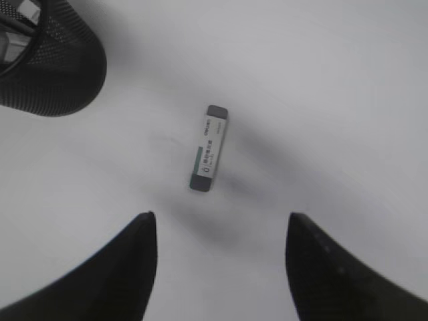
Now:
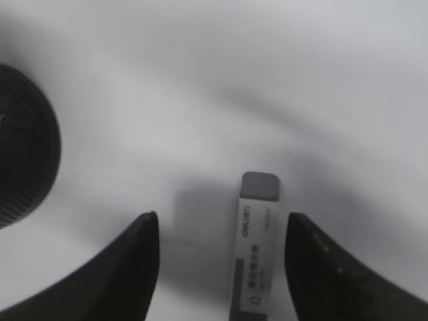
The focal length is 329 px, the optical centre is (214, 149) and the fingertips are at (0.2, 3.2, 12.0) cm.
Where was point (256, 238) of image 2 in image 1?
[211, 137]
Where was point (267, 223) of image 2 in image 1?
[218, 130]
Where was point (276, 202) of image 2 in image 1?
[224, 119]
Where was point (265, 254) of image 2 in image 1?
[215, 146]
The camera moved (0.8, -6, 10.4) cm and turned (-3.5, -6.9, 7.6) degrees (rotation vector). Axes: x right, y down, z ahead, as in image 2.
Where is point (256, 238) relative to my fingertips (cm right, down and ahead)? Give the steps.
Same point in image 1: (211, 137)
Lens distortion: small
Without the rotation = (211, 137) rotated by (3.5, 6.9, -7.6) degrees = (248, 115)
Parallax in y = 115 - 238 = -123 px
Pixels from centre = 115 - 149 = -34 px
Depth = (focal length * move down - pixels from centre * move ahead) / parallax = (329 * (-6) - (-34) * 10.4) / (-123) = (-1974 - (-353.6)) / (-123) = -1620.4 / (-123) = 13.2 cm
Right of the camera = (x - centre x) * depth / focal length = (256 - 214) * 13.2 / 329 = 1.7 cm
Down from the camera = (y - centre y) * depth / focal length = (238 - 149) * 13.2 / 329 = 3.6 cm
From the fingertips = (right, down, depth) - fingertips = (1.7, 3.6, 13.2) - (0.2, 3.2, 12.0) = (1.5, 0.4, 1.2) cm
Is that point where the fingertips would close? maybe
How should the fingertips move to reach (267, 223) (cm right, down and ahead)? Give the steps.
Same point in image 1: (218, 130)
Lens distortion: small
Without the rotation = (218, 130) rotated by (3.5, 6.9, -7.6) degrees = (254, 107)
Parallax in y = 107 - 223 = -116 px
Pixels from centre = 107 - 149 = -42 px
Depth = (focal length * move down - pixels from centre * move ahead) / parallax = (329 * (-6) - (-42) * 10.4) / (-116) = (-1974 - (-436.8)) / (-116) = -1537.2 / (-116) = 13.3 cm
Right of the camera = (x - centre x) * depth / focal length = (267 - 214) * 13.3 / 329 = 2.1 cm
Down from the camera = (y - centre y) * depth / focal length = (223 - 149) * 13.3 / 329 = 3.0 cm
From the fingertips = (right, down, depth) - fingertips = (2.1, 3.0, 13.3) - (0.2, 3.2, 12.0) = (1.9, -0.2, 1.3) cm
Is that point where the fingertips would close? maybe
